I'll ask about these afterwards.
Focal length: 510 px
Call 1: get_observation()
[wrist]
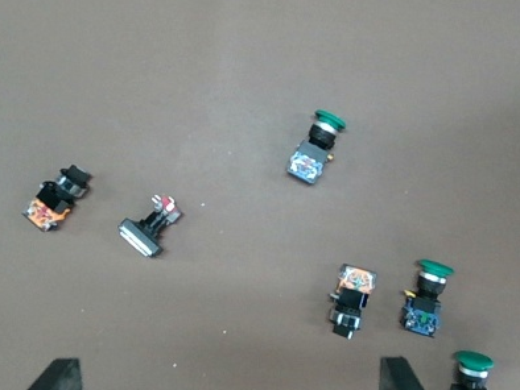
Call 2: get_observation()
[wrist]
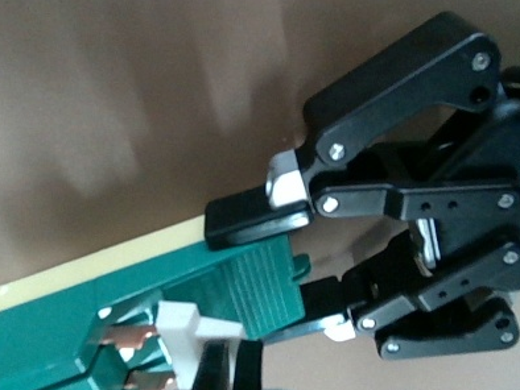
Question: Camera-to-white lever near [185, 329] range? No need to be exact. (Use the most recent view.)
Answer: 15 centimetres

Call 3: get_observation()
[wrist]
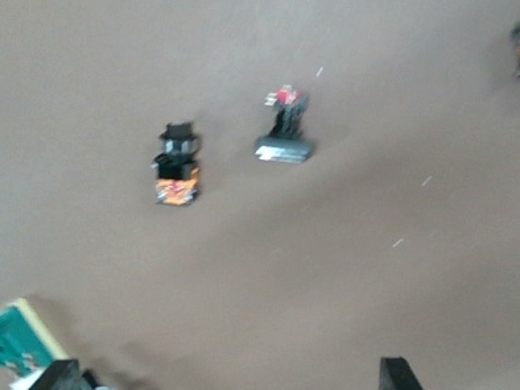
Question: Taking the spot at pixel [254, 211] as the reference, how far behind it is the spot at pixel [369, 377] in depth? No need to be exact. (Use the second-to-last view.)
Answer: 10 centimetres

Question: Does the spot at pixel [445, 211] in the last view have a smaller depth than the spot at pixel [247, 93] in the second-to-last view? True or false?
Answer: False

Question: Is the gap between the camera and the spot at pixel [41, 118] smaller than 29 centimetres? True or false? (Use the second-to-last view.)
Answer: True

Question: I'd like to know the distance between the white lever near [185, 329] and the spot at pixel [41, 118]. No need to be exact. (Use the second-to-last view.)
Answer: 8 centimetres

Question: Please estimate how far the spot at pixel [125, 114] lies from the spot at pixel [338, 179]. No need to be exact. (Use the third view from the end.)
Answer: 25 centimetres

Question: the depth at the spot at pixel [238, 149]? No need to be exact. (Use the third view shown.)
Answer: 50 centimetres

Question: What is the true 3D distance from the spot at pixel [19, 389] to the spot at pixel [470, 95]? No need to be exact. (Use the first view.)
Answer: 61 centimetres

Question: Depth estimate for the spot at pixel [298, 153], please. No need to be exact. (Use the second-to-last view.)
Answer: 17 centimetres

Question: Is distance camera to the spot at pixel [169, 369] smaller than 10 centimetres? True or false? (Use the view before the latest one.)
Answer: False

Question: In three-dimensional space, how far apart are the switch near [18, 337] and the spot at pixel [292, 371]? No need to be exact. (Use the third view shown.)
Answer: 29 centimetres

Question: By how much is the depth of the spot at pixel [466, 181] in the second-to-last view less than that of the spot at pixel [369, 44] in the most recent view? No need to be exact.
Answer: 29 centimetres

